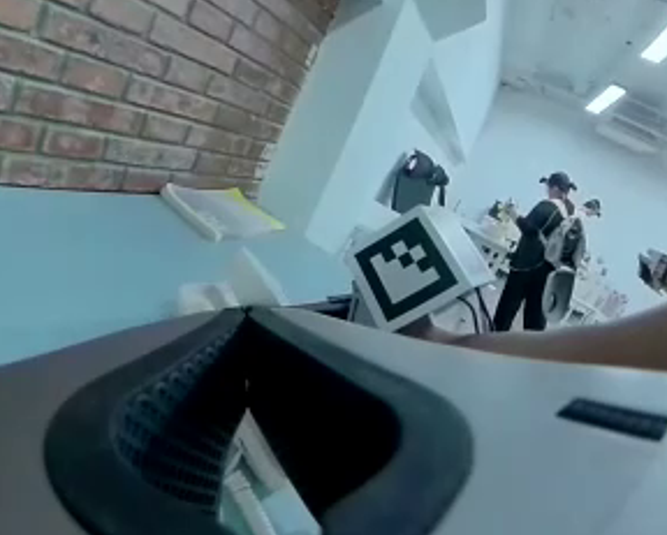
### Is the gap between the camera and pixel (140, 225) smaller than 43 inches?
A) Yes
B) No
A

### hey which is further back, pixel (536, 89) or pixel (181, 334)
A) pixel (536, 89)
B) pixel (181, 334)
A

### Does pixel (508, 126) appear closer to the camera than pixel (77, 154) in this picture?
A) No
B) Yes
A

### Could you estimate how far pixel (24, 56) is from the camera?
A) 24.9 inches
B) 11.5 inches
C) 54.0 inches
B

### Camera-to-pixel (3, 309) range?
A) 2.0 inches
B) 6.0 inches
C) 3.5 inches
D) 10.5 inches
D

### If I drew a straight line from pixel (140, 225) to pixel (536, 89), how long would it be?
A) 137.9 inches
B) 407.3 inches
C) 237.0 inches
C

